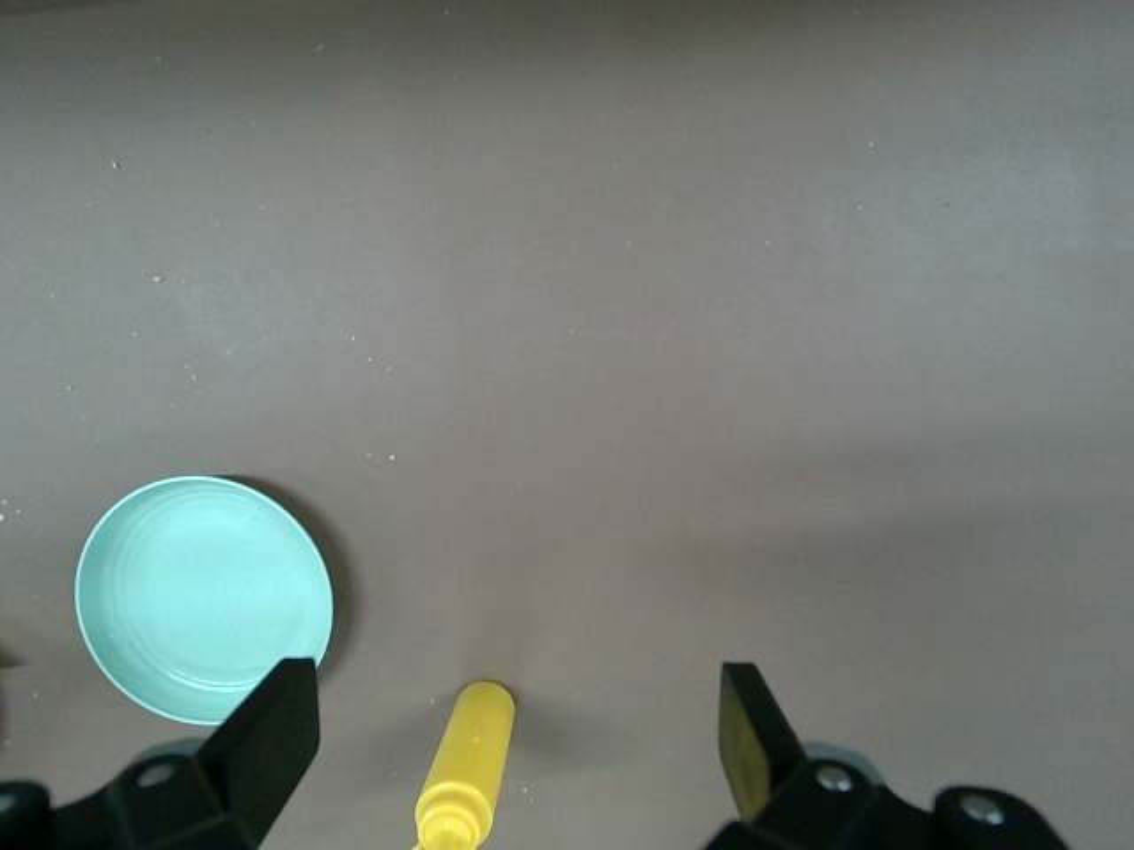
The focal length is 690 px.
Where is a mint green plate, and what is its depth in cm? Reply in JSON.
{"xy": [202, 585], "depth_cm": 54.1}
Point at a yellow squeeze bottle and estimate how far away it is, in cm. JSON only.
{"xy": [454, 810], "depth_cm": 40.3}
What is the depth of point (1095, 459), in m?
0.526
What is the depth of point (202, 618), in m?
0.544
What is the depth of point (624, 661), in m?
0.547
